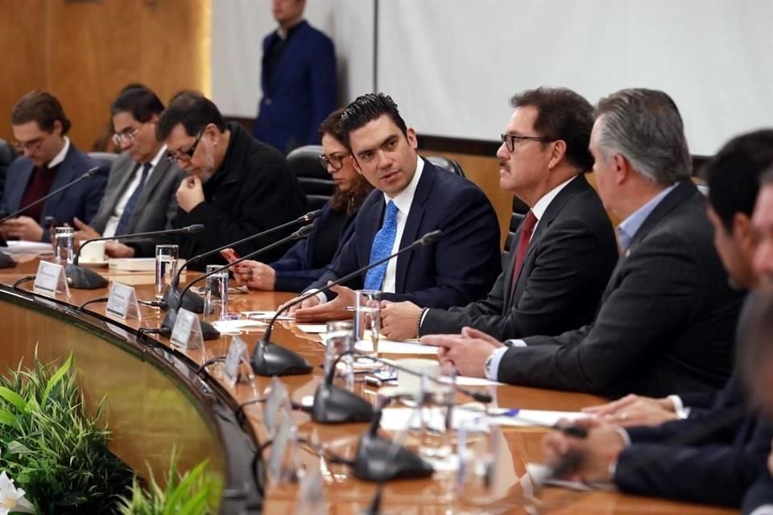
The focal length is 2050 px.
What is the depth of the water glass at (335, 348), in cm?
392.3
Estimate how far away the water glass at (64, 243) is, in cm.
704.7
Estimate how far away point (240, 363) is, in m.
4.132
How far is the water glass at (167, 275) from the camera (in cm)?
615.7
